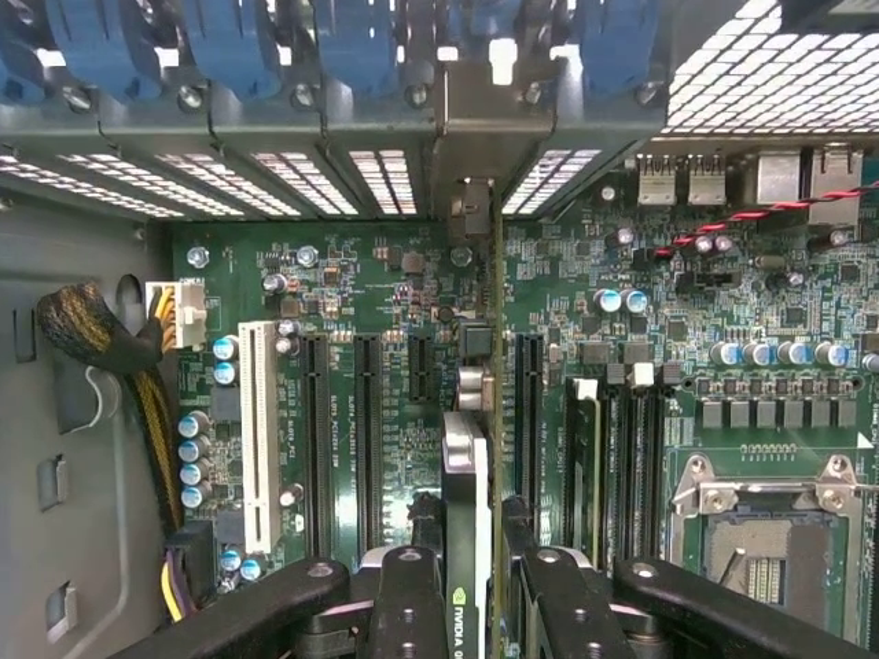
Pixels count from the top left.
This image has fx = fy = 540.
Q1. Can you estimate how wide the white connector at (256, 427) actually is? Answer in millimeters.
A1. around 13 millimeters

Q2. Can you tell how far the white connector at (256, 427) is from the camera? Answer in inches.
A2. around 7.9 inches

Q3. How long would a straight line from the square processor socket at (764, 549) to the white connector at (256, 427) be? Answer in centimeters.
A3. around 20.4 centimeters

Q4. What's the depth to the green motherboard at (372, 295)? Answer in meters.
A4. around 0.208 meters

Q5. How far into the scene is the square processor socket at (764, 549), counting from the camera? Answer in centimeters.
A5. around 21.2 centimeters

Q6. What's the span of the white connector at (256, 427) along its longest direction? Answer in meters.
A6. around 0.086 meters

